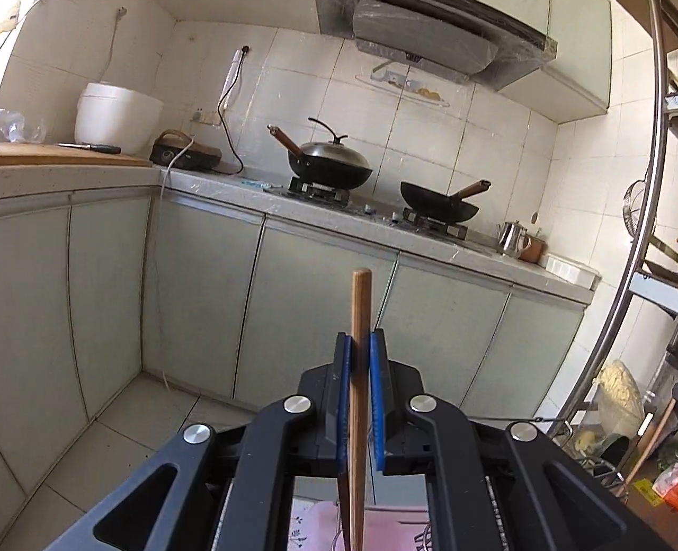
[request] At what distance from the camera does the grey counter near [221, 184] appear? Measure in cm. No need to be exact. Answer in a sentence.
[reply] Seen from the camera, the grey counter near [221, 184] lies at a depth of 86 centimetres.
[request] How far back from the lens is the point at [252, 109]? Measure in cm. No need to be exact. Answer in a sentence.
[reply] The range from the camera to the point at [252, 109] is 131 centimetres.
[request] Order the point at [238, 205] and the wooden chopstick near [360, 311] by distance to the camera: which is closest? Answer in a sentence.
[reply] Weighing the point at [238, 205] against the wooden chopstick near [360, 311] for camera distance, the nearer is the wooden chopstick near [360, 311].
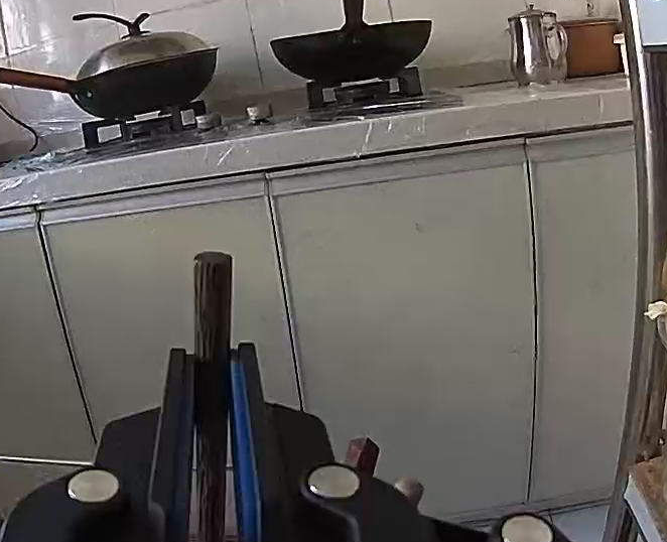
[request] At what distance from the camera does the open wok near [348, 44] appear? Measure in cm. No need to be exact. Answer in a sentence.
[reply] Seen from the camera, the open wok near [348, 44] lies at a depth of 101 centimetres.
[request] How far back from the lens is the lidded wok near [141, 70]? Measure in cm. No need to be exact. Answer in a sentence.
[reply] The range from the camera to the lidded wok near [141, 70] is 108 centimetres.
